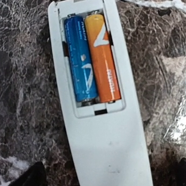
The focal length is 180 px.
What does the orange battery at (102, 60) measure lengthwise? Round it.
Estimated 4 cm.
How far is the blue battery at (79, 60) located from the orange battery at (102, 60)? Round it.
It's about 1 cm.
